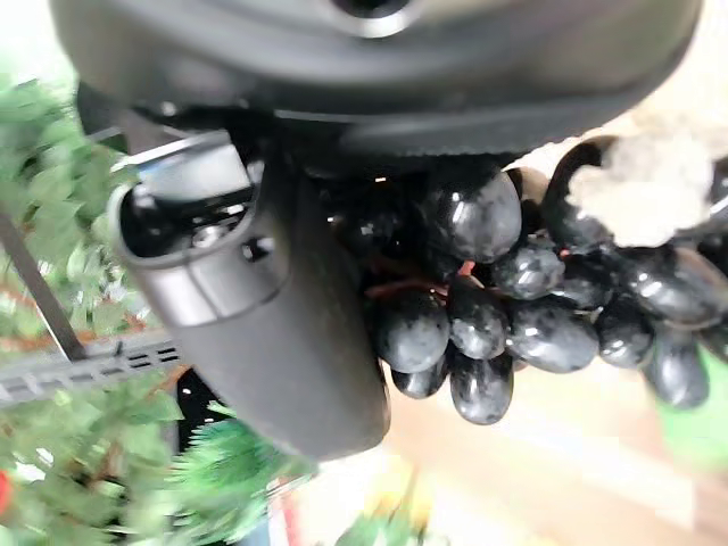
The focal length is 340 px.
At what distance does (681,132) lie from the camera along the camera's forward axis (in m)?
0.073

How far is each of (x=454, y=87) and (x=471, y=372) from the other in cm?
7.9

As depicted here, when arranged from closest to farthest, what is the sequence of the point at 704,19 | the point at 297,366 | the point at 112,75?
the point at 112,75
the point at 297,366
the point at 704,19

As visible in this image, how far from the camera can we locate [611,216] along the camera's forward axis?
0.074m

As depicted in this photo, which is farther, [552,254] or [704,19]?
[704,19]

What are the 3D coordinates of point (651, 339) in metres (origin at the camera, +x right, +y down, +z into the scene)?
(0.084, 0.017, 0.099)

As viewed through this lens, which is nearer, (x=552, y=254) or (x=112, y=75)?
(x=112, y=75)

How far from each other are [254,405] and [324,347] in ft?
0.066

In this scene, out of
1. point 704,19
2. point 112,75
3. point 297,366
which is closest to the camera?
point 112,75

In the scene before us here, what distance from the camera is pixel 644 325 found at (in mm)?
97

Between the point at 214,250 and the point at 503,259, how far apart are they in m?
0.066

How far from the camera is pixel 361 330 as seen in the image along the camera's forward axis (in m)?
0.080

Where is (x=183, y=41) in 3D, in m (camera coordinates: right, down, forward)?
(-0.020, -0.027, 0.038)

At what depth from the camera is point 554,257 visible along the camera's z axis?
0.267ft

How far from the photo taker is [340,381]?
0.248 ft

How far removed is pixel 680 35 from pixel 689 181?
38mm

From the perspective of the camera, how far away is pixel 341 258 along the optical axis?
76 millimetres

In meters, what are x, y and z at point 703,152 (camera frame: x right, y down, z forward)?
(0.071, -0.027, 0.070)

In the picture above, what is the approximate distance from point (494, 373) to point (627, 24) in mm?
83

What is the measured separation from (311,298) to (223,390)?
0.090ft

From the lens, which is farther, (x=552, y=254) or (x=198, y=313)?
(x=552, y=254)

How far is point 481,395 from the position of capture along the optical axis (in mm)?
100

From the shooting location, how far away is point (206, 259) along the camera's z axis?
0.161 feet
